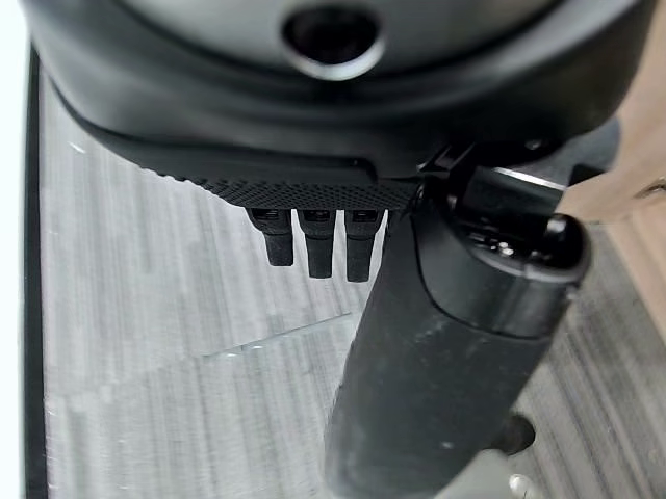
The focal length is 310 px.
The depth gap between the surface at (240, 48) and the farther surface at (208, 446) is 439 mm.
Looking through the camera, the surface at (585, 376) is about 521 mm away.
The surface at (455, 335) is at a depth of 74 mm.
